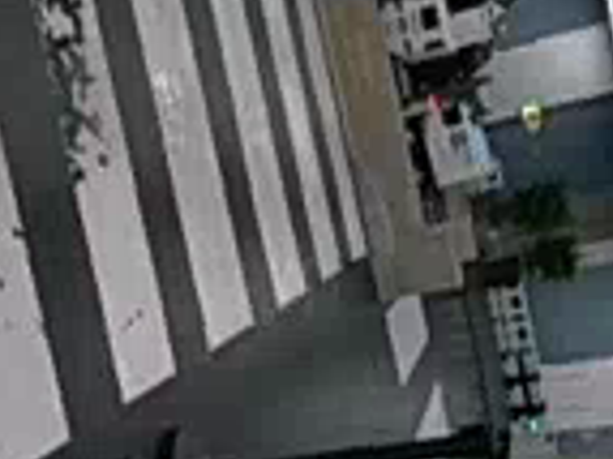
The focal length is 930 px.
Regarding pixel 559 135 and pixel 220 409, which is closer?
pixel 220 409

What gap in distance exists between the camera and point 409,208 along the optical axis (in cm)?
767.1

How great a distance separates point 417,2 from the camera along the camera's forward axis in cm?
893.8

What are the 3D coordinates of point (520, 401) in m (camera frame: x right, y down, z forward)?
(3.099, 2.581, 14.564)

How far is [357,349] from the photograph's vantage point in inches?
217.12

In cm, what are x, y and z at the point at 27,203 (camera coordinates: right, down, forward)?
(-67.0, -6.4, 217.1)

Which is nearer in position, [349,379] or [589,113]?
[349,379]

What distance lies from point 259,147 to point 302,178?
2.388ft

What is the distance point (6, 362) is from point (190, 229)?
1349 millimetres

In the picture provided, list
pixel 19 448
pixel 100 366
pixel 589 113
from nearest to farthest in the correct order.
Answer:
1. pixel 19 448
2. pixel 100 366
3. pixel 589 113

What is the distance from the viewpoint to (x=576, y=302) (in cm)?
1475.4

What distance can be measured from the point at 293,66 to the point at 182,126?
2.113 meters

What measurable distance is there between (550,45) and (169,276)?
1242.2 centimetres

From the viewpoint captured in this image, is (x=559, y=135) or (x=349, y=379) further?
(x=559, y=135)

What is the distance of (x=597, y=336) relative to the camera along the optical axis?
1471.2 cm

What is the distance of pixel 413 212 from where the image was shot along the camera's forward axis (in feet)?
25.336

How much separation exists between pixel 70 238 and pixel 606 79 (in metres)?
12.989

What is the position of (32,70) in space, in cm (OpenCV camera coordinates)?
(-70.3, -40.8, 232.7)

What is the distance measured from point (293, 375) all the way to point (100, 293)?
1.802m

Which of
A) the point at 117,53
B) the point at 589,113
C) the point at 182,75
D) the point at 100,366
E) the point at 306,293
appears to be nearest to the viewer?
the point at 100,366

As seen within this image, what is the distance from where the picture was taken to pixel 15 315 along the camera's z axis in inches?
79.06

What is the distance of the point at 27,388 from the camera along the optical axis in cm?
199.9

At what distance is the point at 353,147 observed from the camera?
668.0 centimetres
